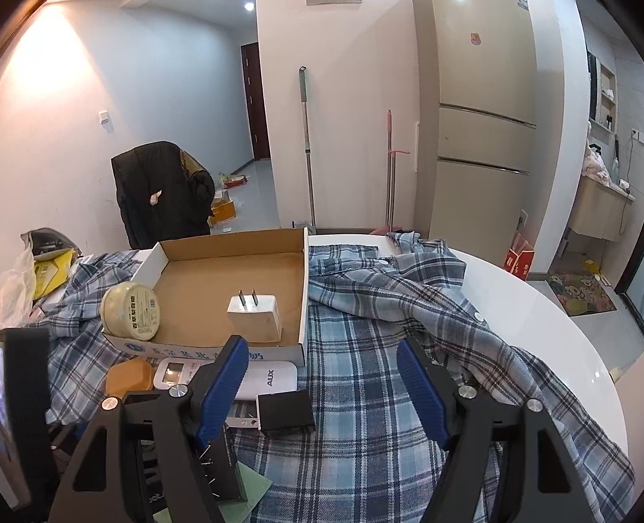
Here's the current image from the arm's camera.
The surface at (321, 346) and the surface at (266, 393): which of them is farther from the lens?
surface at (321, 346)

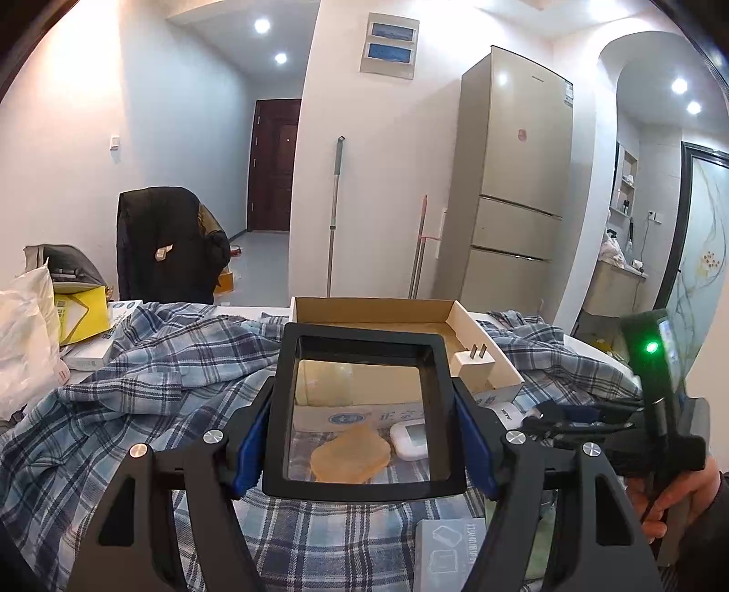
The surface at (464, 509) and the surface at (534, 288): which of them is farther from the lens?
surface at (534, 288)

